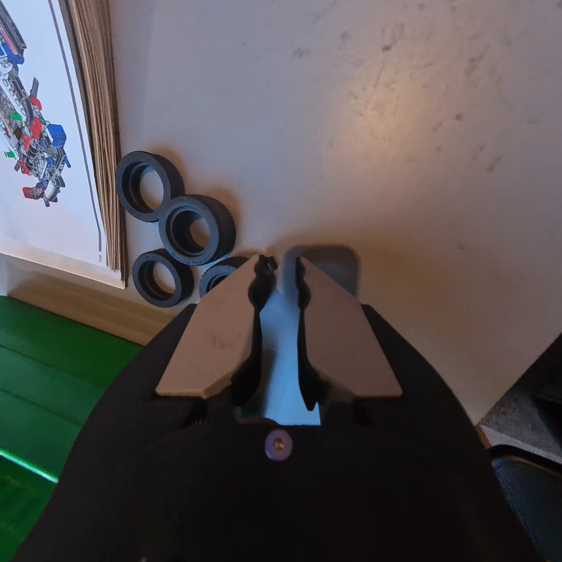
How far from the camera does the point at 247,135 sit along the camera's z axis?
0.140 metres

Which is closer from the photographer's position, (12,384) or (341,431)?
(341,431)

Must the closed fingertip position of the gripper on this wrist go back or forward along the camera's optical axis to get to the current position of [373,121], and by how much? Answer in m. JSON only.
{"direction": "back", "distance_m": 0.030}

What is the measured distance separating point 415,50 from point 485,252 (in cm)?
10.6

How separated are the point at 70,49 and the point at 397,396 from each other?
21.7 centimetres

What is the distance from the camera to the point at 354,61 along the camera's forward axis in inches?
4.59

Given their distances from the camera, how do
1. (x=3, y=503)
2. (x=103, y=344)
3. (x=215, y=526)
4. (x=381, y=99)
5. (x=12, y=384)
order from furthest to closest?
(x=3, y=503) → (x=103, y=344) → (x=12, y=384) → (x=381, y=99) → (x=215, y=526)

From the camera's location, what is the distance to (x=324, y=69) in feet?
0.396

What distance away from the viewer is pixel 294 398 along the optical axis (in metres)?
0.194

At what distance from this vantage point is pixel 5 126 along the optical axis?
0.162 meters

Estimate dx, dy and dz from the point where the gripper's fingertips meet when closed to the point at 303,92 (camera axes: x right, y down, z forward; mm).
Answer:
(12, -86, -26)

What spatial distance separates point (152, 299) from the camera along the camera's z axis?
17.6 cm

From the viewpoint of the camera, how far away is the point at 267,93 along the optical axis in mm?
130

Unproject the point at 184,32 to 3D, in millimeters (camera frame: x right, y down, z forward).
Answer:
(-53, -137, 130)

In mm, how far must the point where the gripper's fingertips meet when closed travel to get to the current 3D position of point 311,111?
82

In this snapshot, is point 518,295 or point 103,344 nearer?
point 518,295

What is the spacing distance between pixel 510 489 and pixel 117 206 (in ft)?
1.228

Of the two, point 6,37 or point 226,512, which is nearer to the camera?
point 226,512

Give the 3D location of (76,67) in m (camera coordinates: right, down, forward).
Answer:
(-0.112, -0.117, 0.130)

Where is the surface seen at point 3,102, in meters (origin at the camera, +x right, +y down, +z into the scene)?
(-0.181, -0.116, 0.153)

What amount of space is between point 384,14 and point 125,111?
155mm

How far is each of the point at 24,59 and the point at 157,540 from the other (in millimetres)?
232

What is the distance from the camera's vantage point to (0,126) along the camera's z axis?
16.4cm

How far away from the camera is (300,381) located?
0.079 meters

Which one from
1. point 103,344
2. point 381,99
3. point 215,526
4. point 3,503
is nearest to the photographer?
point 215,526

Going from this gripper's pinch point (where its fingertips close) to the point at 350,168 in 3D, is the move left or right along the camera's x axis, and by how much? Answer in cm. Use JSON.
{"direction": "right", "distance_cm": 3.9}

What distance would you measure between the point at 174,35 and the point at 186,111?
36 millimetres
